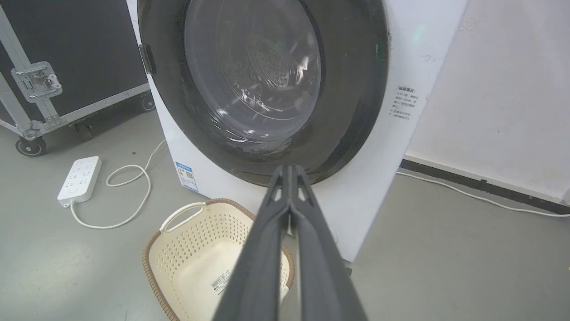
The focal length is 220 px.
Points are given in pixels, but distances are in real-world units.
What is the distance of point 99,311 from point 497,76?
1267 millimetres

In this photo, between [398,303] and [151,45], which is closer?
[151,45]

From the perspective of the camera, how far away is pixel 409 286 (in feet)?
1.87

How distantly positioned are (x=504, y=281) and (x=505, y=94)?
1.832ft

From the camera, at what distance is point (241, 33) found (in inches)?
16.20

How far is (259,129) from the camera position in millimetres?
494

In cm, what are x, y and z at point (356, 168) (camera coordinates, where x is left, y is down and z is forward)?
(-13.4, 1.6, 41.7)

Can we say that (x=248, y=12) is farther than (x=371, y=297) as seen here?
No

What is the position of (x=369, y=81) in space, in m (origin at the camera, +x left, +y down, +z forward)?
(-0.107, -0.101, 0.282)

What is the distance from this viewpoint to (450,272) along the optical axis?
60.0 centimetres

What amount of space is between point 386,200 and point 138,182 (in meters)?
0.93

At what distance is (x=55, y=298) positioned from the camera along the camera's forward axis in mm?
503

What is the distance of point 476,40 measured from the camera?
2.093 ft

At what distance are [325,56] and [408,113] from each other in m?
0.15

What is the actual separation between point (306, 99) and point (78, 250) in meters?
0.76

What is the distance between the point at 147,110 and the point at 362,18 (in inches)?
54.97

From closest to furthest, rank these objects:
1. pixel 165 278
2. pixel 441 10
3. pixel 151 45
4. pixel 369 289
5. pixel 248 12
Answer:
pixel 441 10
pixel 248 12
pixel 151 45
pixel 165 278
pixel 369 289

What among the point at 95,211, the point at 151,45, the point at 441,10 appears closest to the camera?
the point at 441,10

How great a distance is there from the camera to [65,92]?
851mm

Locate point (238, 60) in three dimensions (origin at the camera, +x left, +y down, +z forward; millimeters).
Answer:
(96, -204, 447)

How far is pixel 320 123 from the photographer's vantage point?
36.1 centimetres

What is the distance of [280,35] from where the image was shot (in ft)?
1.22
